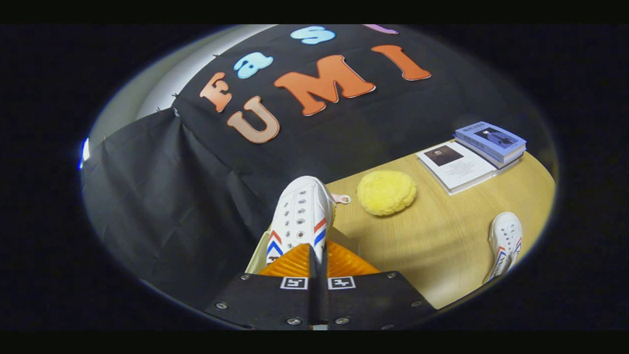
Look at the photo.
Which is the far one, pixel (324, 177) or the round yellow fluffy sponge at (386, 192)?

pixel (324, 177)

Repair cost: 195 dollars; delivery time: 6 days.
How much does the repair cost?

The repair costs 195 dollars.

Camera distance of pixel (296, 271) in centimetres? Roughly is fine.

approximately 8 centimetres

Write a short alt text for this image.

Gripper with sneaker at wooden table

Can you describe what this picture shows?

A fisheye view from a gripper shows a wooden table with white sneakers, a fluffy yellow ball-like object and two books, in front of a black cloth with colourful letters on it.

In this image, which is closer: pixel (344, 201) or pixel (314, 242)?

pixel (314, 242)

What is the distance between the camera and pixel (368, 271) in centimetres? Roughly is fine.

approximately 8 centimetres

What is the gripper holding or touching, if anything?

It appears to be holding a white sneaker with red and blue stripes.

